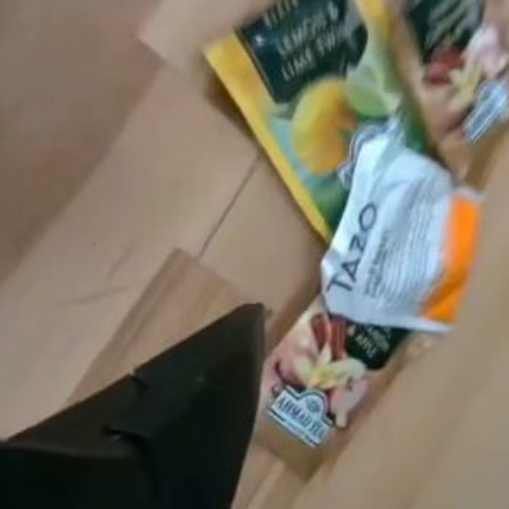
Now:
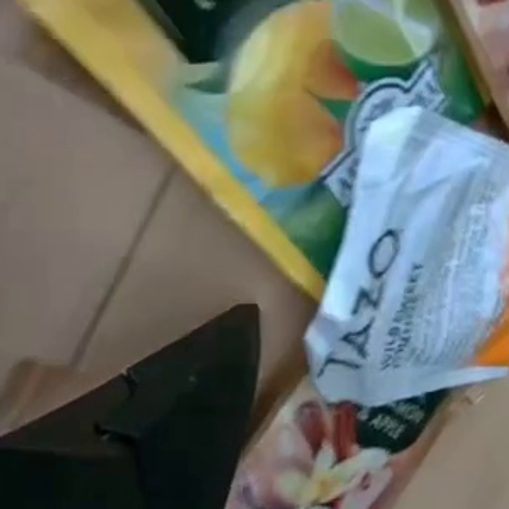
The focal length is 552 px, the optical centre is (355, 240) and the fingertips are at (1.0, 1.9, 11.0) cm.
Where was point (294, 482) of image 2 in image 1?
[305, 366]
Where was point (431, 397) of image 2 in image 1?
[394, 333]
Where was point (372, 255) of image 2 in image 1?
[361, 216]
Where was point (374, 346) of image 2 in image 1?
[360, 276]
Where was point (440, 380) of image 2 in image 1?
[401, 320]
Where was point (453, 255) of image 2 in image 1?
[410, 230]
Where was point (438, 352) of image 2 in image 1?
[399, 292]
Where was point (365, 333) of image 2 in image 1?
[355, 265]
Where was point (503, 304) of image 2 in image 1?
[441, 271]
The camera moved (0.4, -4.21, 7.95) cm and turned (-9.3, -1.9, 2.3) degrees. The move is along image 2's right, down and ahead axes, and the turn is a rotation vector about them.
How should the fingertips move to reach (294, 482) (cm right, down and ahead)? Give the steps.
Match in image 1: (305, 366)
Lens distortion: small
Without the rotation = (305, 366) rotated by (9.3, 1.9, -2.3) degrees = (328, 276)
Shift in y = 276 − 482 = -206 px
Pixels from centre = 276 − 240 = 36 px
Depth = (focal length × move down − pixels from centre × move ahead) / shift = (552 × (-4.21) − 36 × 7.95) / (-206) = (-2323.92 − 286.2) / (-206) = -2610.12 / (-206) = 12.7 cm
Right of the camera = (x − centre x) × depth / focal length = (294 − 355) × 12.7 / 552 = -1.4 cm
Down from the camera = (y − centre y) × depth / focal length = (482 − 240) × 12.7 / 552 = 5.6 cm
Offset = (right, down, depth) − fingertips = (-1.4, 5.6, 12.7) − (1.0, 1.9, 11.0) = (-2.4, 3.7, 1.7) cm
If I closed now, would that point be between the fingertips? no
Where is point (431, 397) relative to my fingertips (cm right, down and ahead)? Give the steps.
Match in image 1: (394, 333)
Lens distortion: small
Without the rotation = (394, 333) rotated by (9.3, 1.9, -2.3) degrees = (414, 241)
Shift in y = 241 − 397 = -156 px
Pixels from centre = 241 − 240 = 1 px
Depth = (focal length × move down − pixels from centre × move ahead) / shift = (552 × (-4.21) − 1 × 7.95) / (-156) = (-2323.92 − 7.95) / (-156) = -2331.87 / (-156) = 14.9 cm
Right of the camera = (x − centre x) × depth / focal length = (431 − 355) × 14.9 / 552 = 2.1 cm
Down from the camera = (y − centre y) × depth / focal length = (397 − 240) × 14.9 / 552 = 4.2 cm
Offset = (right, down, depth) − fingertips = (2.1, 4.2, 14.9) − (1.0, 1.9, 11.0) = (1.1, 2.3, 3.9) cm
If I closed now, would that point be between the fingertips? no
